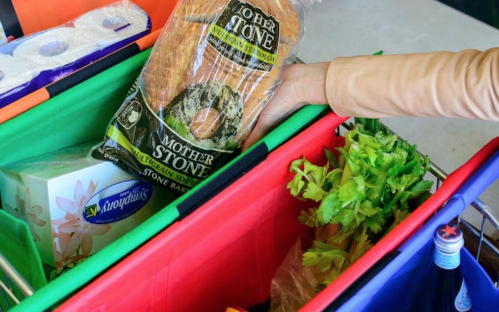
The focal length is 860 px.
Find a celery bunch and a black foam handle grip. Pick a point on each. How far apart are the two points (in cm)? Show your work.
Celery bunch: pixel (357, 195), depth ≈ 97.3 cm
Black foam handle grip: pixel (223, 180), depth ≈ 95.6 cm
Gap across the image ≈ 15.2 cm
Depth gap = 97.3 − 95.6 = 1.7 cm
Straight-line distance = √(gap across the image² + depth gap²) = √(15.2² + 1.7²) = 15.3 cm
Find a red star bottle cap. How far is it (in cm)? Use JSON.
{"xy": [449, 238], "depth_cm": 88.1}
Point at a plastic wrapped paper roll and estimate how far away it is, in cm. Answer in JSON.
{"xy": [54, 48], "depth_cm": 112.4}
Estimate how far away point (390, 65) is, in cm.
96.9
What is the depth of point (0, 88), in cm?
105.1
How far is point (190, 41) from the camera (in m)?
1.008
